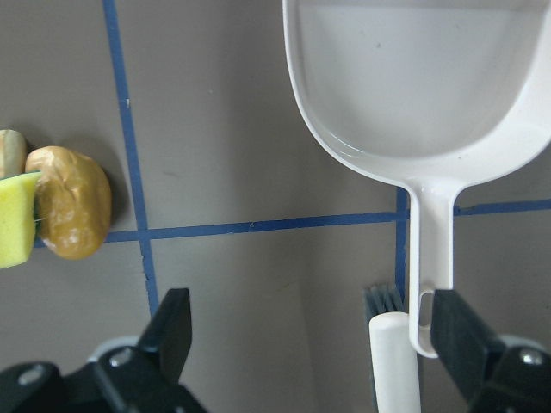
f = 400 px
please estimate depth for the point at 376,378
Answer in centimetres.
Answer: Roughly 33.9 centimetres.
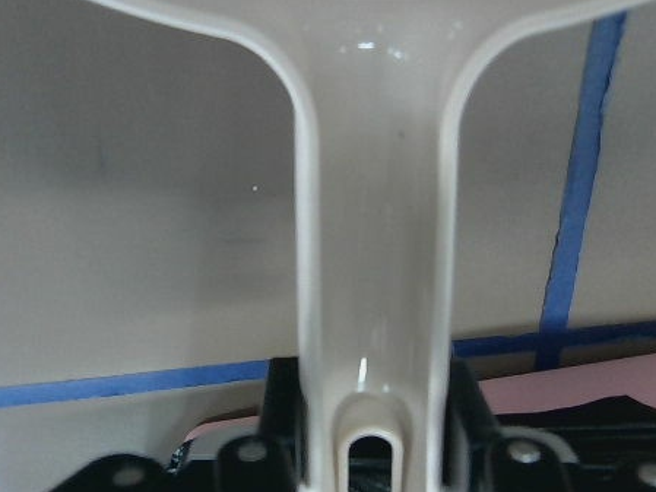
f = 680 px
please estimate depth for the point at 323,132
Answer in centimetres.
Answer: Roughly 14.4 centimetres.
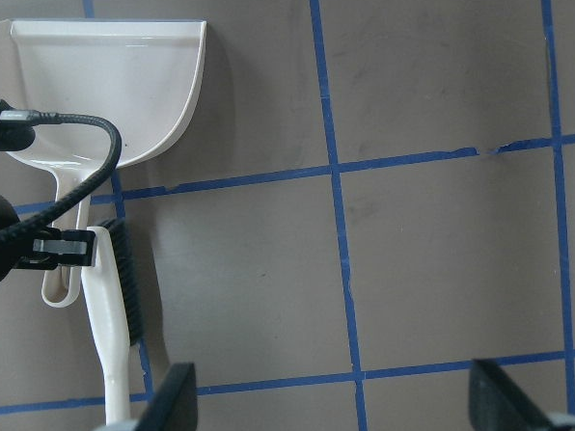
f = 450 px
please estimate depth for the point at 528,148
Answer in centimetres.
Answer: Roughly 46.6 centimetres.
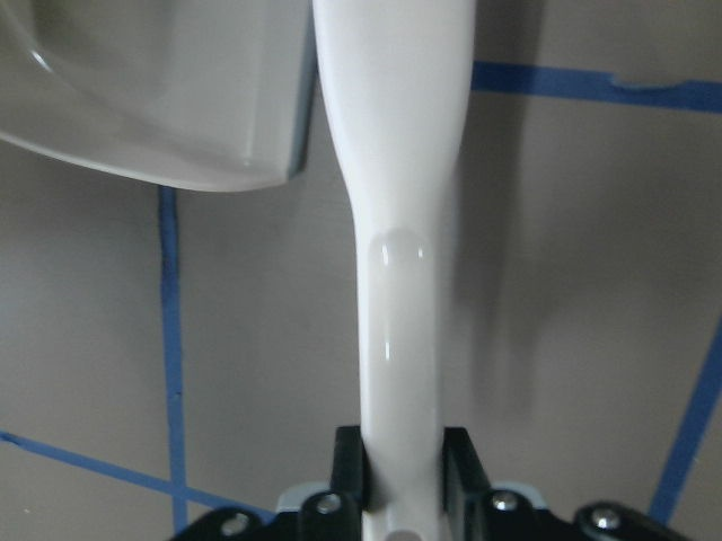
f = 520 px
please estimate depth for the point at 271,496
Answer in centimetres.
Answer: Roughly 29.4 centimetres.
